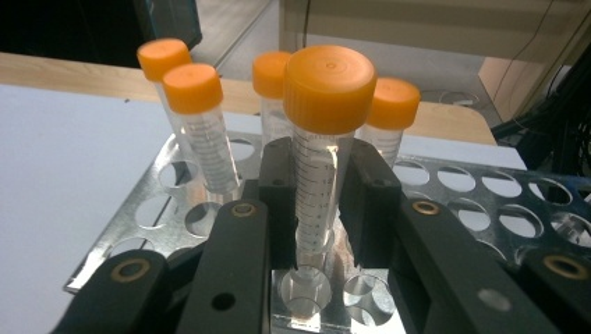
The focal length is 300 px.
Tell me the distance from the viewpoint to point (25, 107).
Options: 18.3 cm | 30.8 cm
30.8 cm
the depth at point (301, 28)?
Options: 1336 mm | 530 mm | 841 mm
1336 mm
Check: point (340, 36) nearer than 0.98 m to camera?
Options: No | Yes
No
